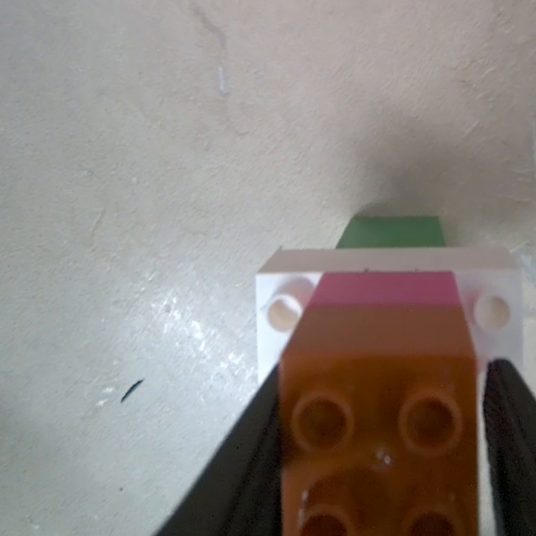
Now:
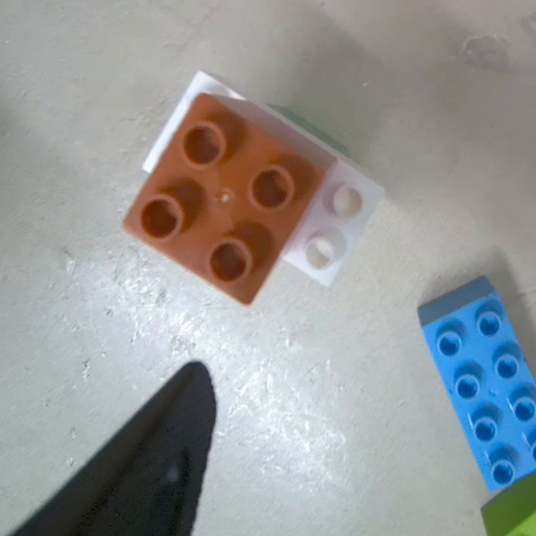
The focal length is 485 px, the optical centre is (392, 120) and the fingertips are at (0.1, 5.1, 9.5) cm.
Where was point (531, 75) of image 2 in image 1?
[527, 319]
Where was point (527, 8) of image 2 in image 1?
[519, 240]
